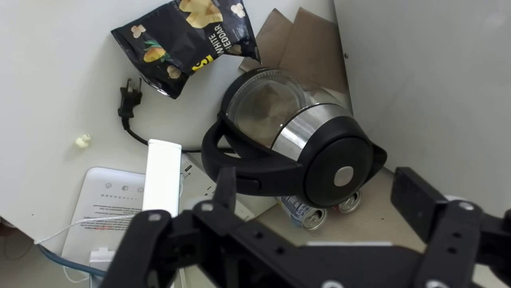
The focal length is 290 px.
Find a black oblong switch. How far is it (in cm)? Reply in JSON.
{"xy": [248, 185], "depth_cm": 31.5}
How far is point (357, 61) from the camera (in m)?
0.491
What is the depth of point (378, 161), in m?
0.361
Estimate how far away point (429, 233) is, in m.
0.128
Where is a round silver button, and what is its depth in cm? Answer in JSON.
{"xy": [343, 176], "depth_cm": 33.4}
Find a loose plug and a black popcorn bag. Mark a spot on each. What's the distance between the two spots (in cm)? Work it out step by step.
Loose plug: at (129, 98), depth ≈ 39.6 cm
Black popcorn bag: at (191, 44), depth ≈ 36.2 cm
Gap across the image ≈ 11.0 cm
Depth gap = 39.6 - 36.2 = 3.4 cm
Total distance = √(gap across the image² + depth gap²) = √(11.0² + 3.4²) = 11.5 cm
